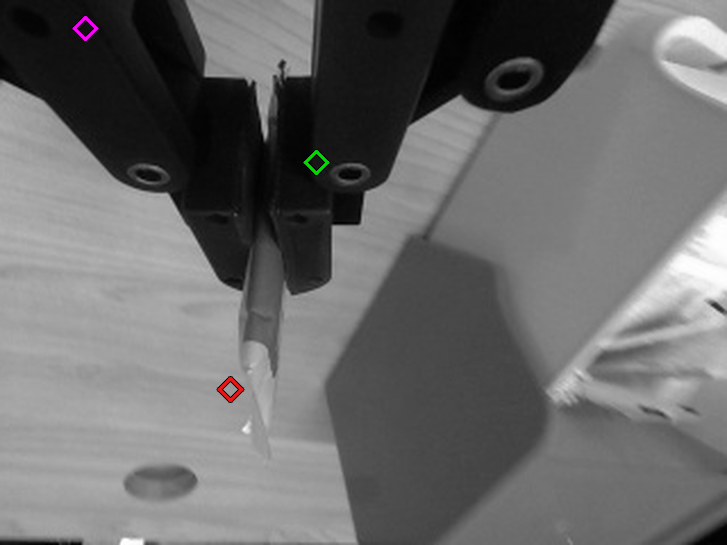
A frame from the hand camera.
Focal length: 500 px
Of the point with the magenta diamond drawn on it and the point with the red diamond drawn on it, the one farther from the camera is the point with the red diamond drawn on it.
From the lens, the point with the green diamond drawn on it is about 7 cm away.
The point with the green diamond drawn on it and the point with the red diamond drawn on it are 25 cm apart.
